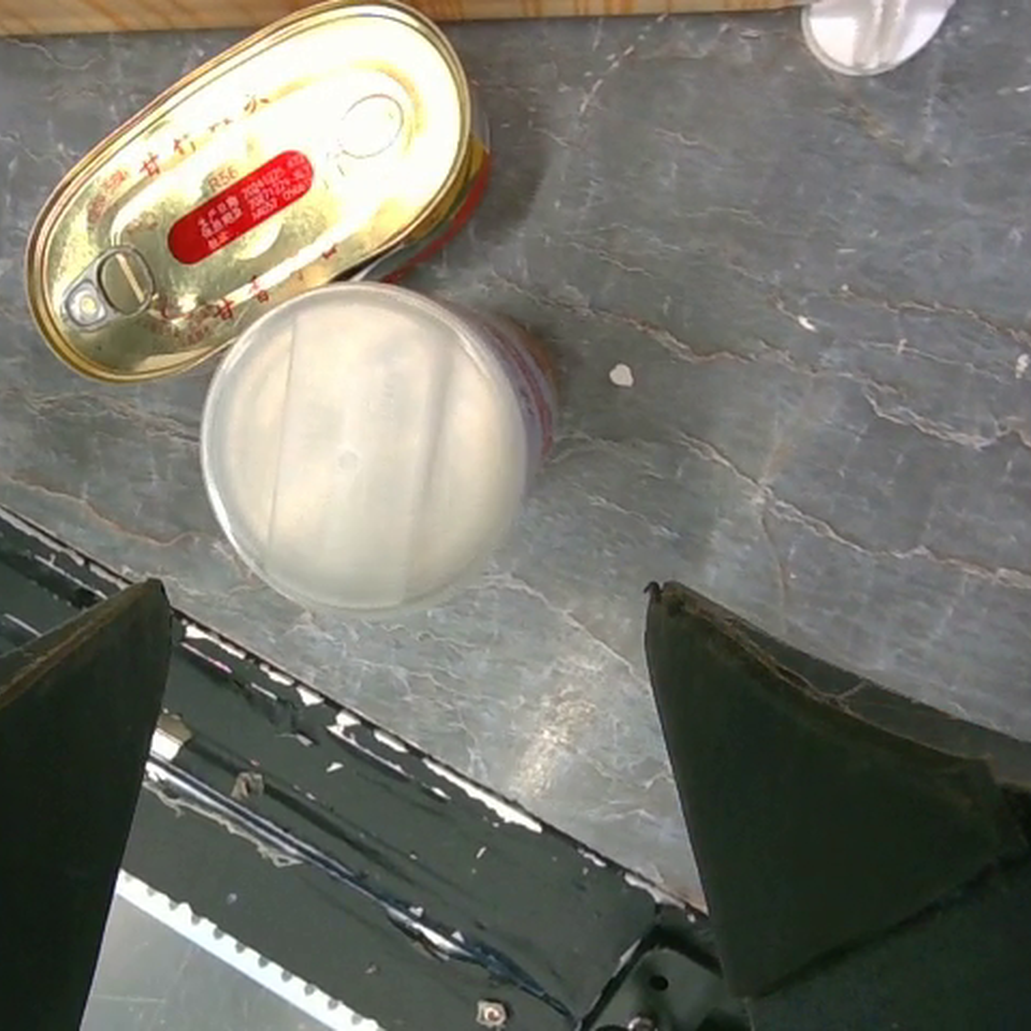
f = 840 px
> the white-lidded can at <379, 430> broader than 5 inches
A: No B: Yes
A
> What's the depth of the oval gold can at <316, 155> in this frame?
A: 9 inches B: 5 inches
A
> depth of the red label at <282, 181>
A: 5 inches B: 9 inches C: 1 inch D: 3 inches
B
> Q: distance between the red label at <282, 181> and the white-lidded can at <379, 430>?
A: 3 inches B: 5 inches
B
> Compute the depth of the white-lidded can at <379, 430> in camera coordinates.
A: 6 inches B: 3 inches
A
